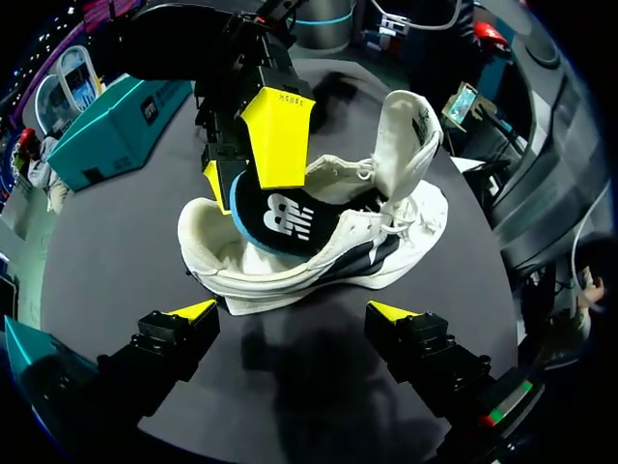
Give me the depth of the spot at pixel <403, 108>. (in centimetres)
11 cm

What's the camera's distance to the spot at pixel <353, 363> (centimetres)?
17 cm

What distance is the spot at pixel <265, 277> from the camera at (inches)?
5 in

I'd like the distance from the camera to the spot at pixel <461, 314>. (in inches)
7 in

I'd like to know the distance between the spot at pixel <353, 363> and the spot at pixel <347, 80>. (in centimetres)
67 cm

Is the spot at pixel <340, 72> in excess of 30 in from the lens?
No

